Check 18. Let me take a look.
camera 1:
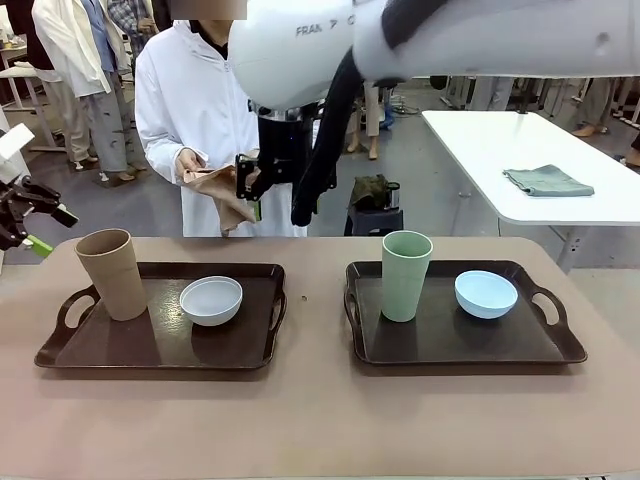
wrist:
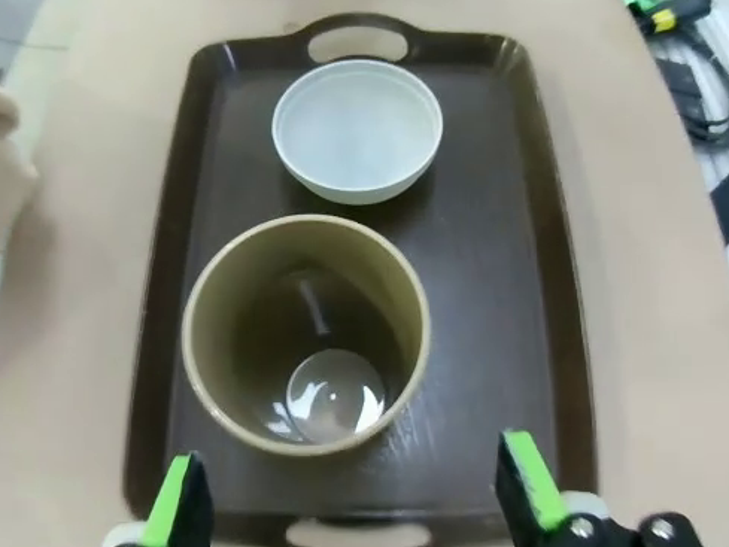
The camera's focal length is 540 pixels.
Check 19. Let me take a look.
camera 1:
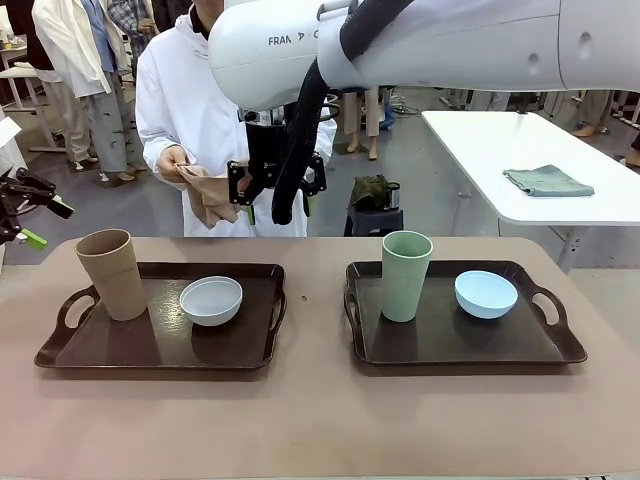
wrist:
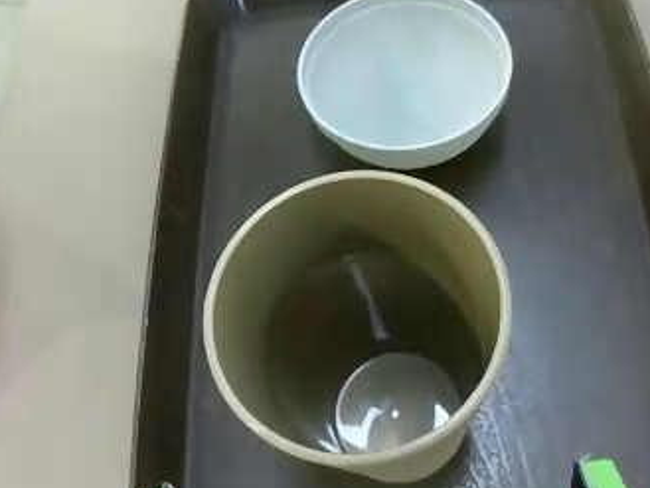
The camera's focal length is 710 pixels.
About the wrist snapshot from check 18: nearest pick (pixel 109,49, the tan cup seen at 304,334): the tan cup seen at 304,334
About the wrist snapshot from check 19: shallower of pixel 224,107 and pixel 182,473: pixel 182,473
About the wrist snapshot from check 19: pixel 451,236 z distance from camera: 8.7in
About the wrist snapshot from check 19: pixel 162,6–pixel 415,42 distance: 7.9in
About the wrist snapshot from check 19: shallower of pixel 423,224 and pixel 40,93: pixel 423,224
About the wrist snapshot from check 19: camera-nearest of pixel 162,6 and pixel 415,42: pixel 415,42
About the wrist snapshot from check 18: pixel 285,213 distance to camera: 15.1in
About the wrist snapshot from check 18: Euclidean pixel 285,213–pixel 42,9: 94.9in
